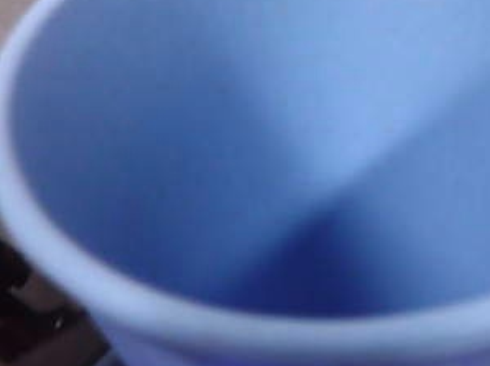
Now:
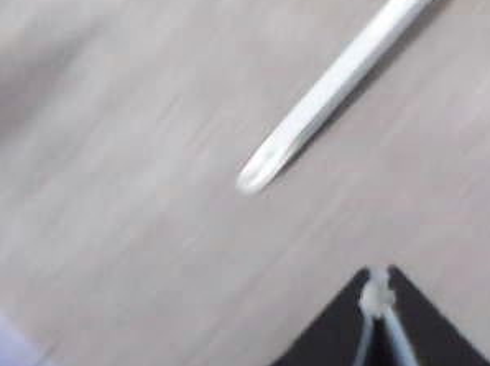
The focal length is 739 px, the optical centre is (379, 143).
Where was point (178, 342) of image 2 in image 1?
out of view
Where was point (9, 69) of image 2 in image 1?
out of view
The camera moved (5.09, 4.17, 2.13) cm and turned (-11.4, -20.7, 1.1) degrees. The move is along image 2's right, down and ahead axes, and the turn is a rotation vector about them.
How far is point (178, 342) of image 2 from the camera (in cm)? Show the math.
Match in image 1: out of view, so can't triangulate
Depth by eye ≈ 36.3 cm
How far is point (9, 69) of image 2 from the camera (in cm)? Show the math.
Match in image 1: out of view, so can't triangulate
Depth by eye ≈ 53.0 cm
